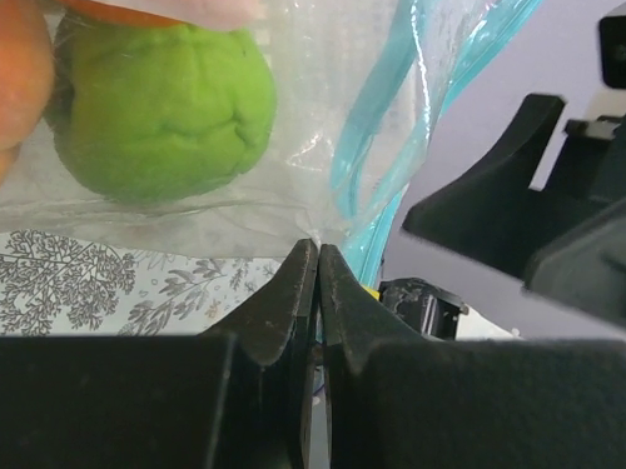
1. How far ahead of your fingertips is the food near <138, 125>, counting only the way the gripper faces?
14 millimeters.
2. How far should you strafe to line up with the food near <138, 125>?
Left 47 millimeters.
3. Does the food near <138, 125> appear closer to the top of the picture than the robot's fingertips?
Yes.
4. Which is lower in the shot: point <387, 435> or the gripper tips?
Point <387, 435>.
